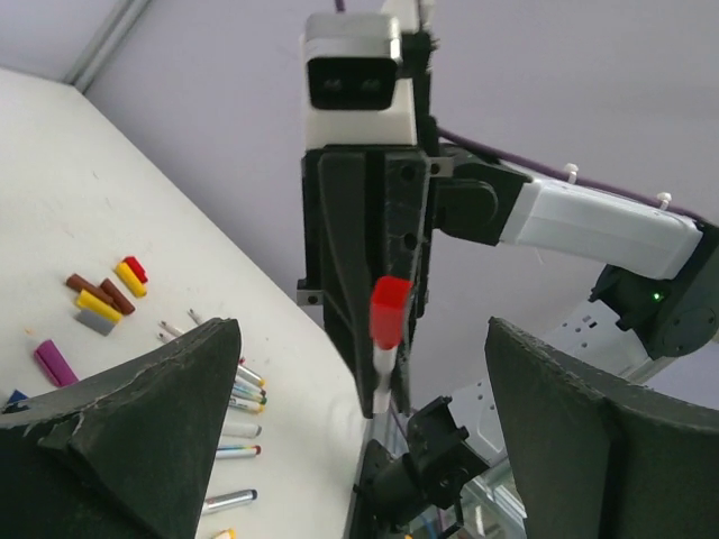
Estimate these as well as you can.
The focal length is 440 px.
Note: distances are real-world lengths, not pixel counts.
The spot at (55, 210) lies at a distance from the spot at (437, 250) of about 21.0 inches.
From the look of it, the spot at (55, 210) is 18.2 inches from the camera.
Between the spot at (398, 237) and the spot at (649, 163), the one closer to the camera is the spot at (398, 237).
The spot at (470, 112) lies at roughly 26.6 inches from the camera.
